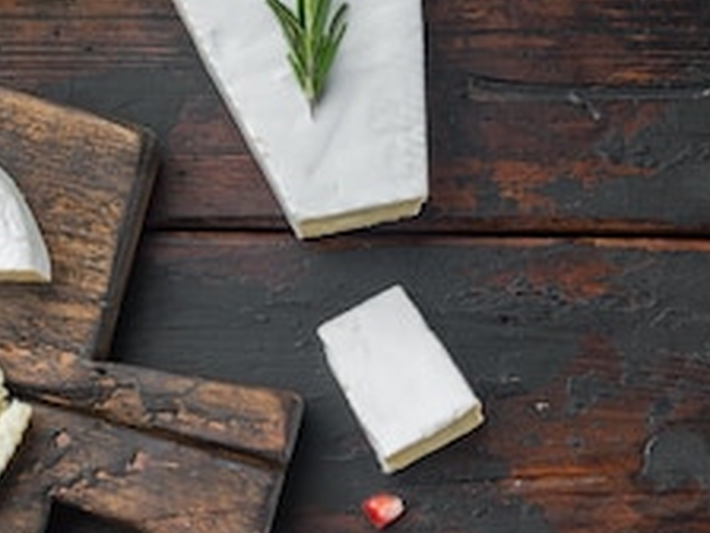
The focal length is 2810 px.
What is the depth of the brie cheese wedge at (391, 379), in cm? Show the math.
Edge pixels: (362, 302), (441, 449)
Physical size ≈ 4.5 cm
Size in the image = sqrt((441 - 362)^2 + (449 - 302)^2) = 167 px
Distance = focal length * physical size / size in the image = 2810 * 4.5 / 167 = 75.7 cm
